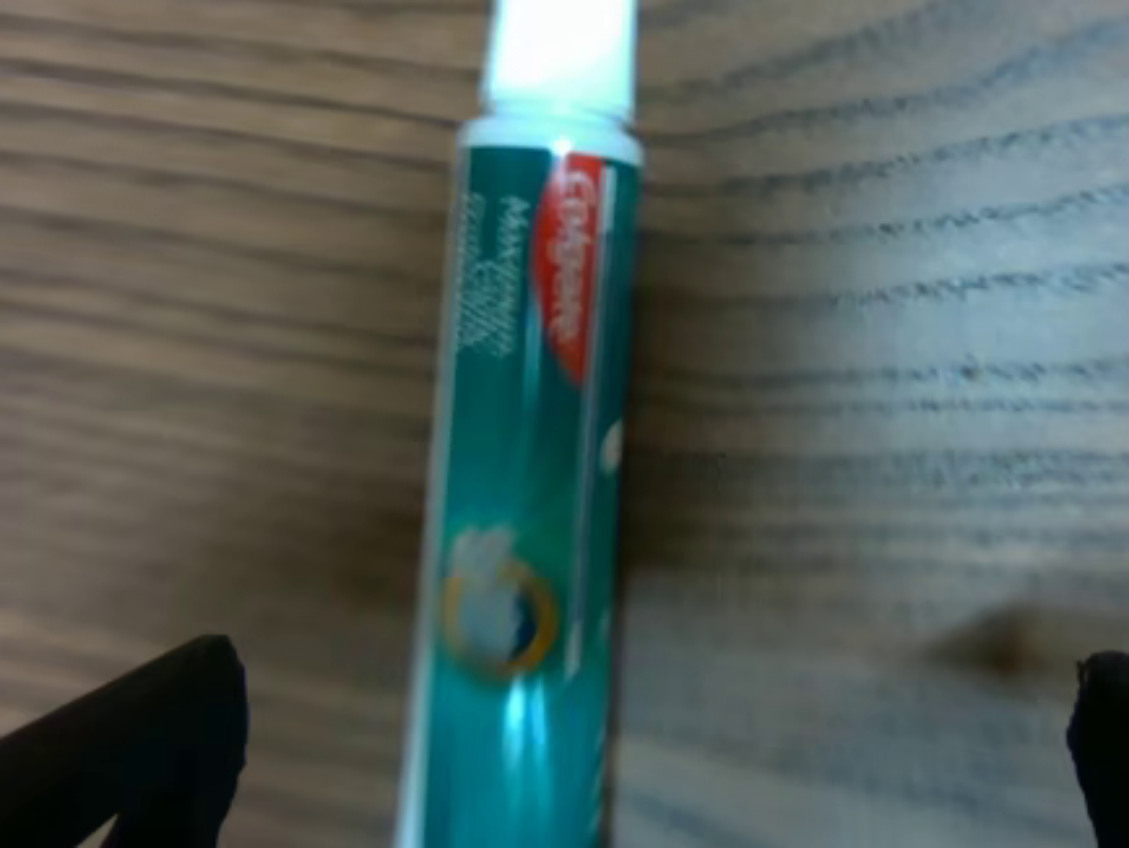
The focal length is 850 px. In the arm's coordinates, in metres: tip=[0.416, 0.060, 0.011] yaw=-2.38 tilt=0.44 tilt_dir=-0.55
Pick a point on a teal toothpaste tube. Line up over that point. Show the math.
Teal toothpaste tube: pixel (511, 701)
Going straight down, the gripper lands at: (677, 623)
Offset right in the image: about -0.019 m
Offset up in the image: about -0.005 m
Image right, in the arm's axes = (cos(yaw), sin(yaw)) = (cos(-2.38), sin(-2.38)) = (-0.724, -0.690)
Image up, in the arm's axes = (-sin(yaw), cos(yaw)) = (0.690, -0.724)
Move = offset right * image right + offset up * image up = -0.019 * (-0.724, -0.690) + (-0.005) * (0.690, -0.724) = (0.010, 0.017) m
Target = tip + move = (0.416, 0.060) + (0.010, 0.017) = (0.426, 0.077) m
Length of the move = sqrt(0.010^2 + 0.017^2) = 0.01972 m
Lined up already (within 0.02 m)? 0.01972 < 0.02, so yes
